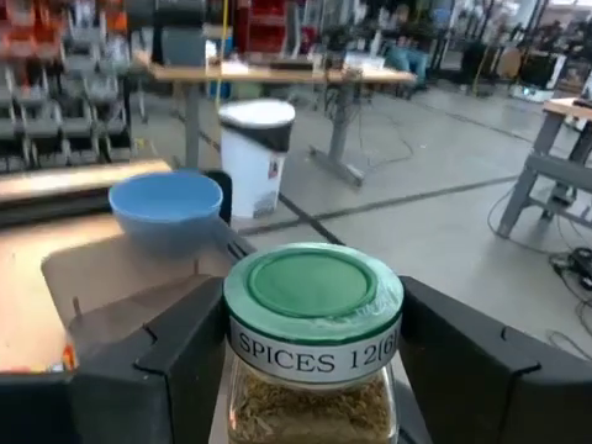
How far into the scene is the point at column 202, row 67, counting from the camera? Tell me briefly.
About 211 cm.
How far from the camera would you say the point at column 468, row 35 is? Tell me briefly.
Depth: 587 cm.
Please report the distance between the lens and the point at column 477, row 48. Answer in a sentence.
It's roughly 585 cm from the lens.
Need depth of the point at column 417, row 237 from the camera. Tell me briefly.
Looks like 239 cm.
Give the depth of the point at column 119, row 33 relative to the camera. Tell me briefly.
Approximately 187 cm.
